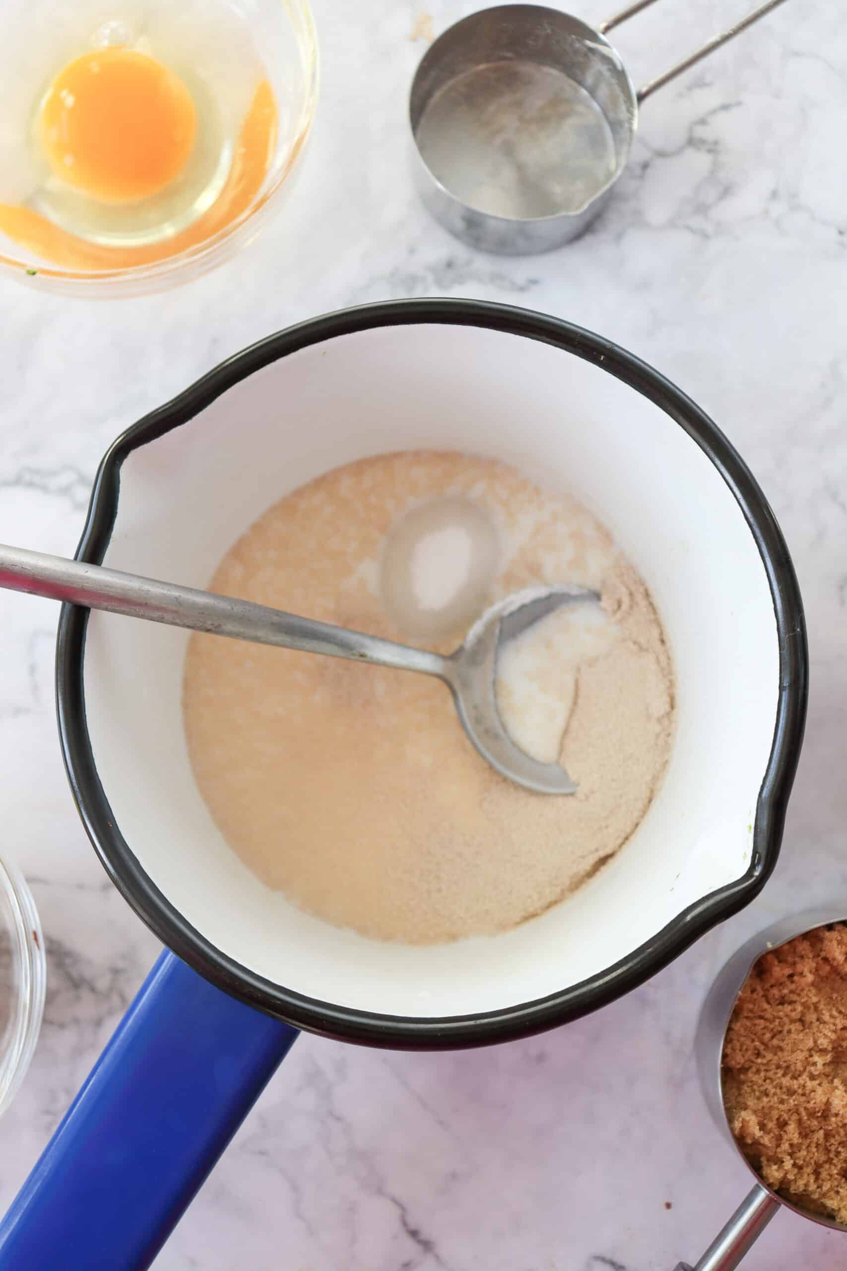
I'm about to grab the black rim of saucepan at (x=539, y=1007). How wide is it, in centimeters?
16.2

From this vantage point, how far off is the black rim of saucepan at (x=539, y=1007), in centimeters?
31.9

